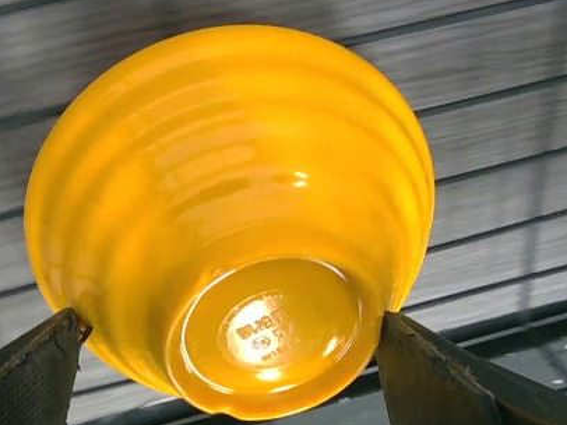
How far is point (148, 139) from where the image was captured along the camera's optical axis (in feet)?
0.42

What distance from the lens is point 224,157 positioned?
0.12 meters

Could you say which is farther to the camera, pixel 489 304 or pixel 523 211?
pixel 489 304

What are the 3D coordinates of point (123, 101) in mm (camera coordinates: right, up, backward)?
(-38, 26, -131)

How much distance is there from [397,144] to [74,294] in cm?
9.3

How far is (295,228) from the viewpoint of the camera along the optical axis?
12.3 centimetres

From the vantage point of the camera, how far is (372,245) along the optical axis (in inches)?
5.34

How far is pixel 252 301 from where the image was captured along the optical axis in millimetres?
125

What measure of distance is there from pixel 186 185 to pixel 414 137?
71 mm

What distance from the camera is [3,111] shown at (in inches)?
6.32

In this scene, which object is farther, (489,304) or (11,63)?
(489,304)

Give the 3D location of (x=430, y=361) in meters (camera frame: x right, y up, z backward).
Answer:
(0.029, -0.030, -0.110)

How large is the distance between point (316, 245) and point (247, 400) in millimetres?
47

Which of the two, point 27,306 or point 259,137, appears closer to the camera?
point 259,137

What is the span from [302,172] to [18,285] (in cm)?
12.5

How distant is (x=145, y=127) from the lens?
12.8 centimetres

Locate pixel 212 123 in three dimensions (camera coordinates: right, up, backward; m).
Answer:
(-0.016, 0.020, -0.127)

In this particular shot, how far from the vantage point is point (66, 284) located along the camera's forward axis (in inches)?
5.41

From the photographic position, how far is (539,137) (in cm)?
21.9

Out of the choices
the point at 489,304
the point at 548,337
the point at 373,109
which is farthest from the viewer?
the point at 548,337

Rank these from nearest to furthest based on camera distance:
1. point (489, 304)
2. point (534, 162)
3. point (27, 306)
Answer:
point (27, 306)
point (534, 162)
point (489, 304)

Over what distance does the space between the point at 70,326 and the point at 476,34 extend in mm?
156

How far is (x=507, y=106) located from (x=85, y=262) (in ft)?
0.52
